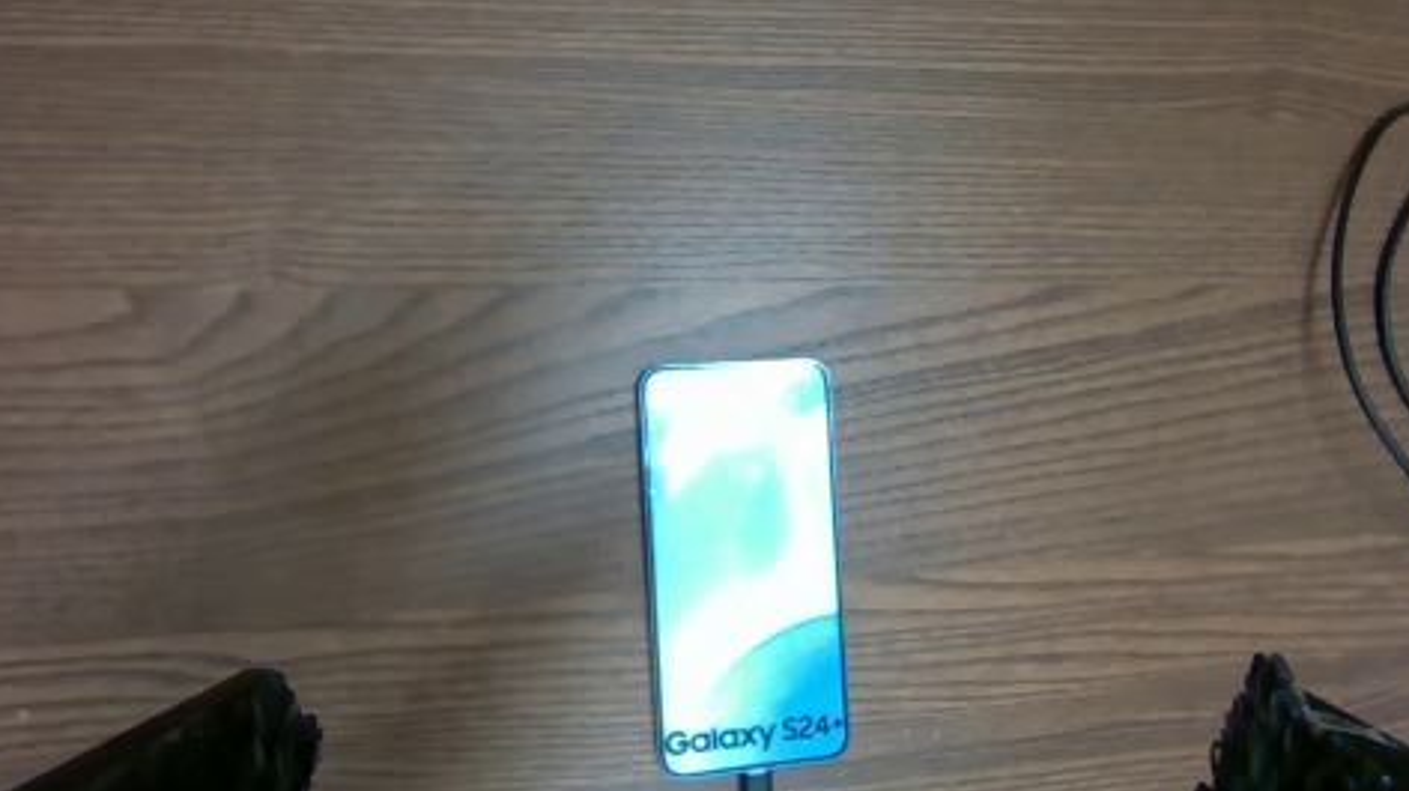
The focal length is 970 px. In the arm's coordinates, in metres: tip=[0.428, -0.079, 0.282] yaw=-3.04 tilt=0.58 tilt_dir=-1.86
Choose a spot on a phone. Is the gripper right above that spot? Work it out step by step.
Phone: pixel (732, 416)
Where the gripper would land: (595, 526)
Gap right in the image ~ 0.051 m
Gap up in the image ~ 0.043 m
Image right, in the arm's axes = (cos(yaw), sin(yaw)) = (cos(-3.04), sin(-3.04)) = (-0.995, -0.101)
Image up, in the arm's axes = (-sin(yaw), cos(yaw)) = (0.101, -0.995)
Move = gap right * image right + gap up * image up = 0.051 * (-0.995, -0.101) + 0.043 * (0.101, -0.995) = (-0.046, -0.048) m
Goal = tip + move = (0.428, -0.079) + (-0.046, -0.048) = (0.382, -0.127) m
Distance to move = sqrt((-0.046)**2 + (-0.048)**2) = 0.066 m
Lined up (within 0.02 m)? 0.066 >= 0.02, so no
